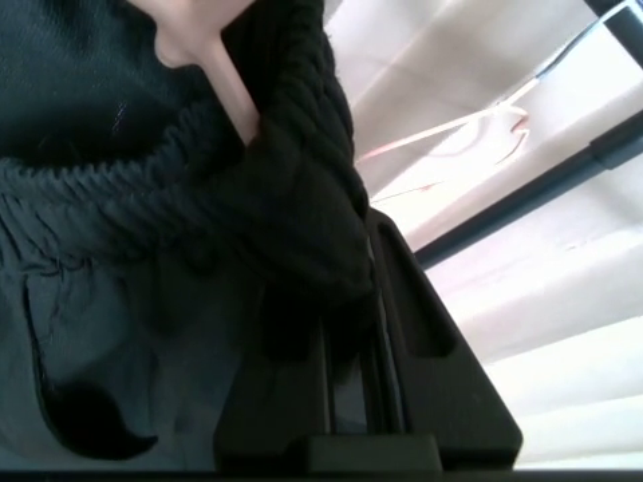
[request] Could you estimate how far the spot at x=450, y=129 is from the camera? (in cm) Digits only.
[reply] 54.1
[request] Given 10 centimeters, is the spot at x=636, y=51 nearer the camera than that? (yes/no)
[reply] no
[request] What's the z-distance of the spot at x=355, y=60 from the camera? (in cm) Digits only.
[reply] 52.3
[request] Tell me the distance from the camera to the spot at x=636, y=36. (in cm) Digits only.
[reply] 22.6
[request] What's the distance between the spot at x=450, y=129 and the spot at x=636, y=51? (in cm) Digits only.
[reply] 31.2
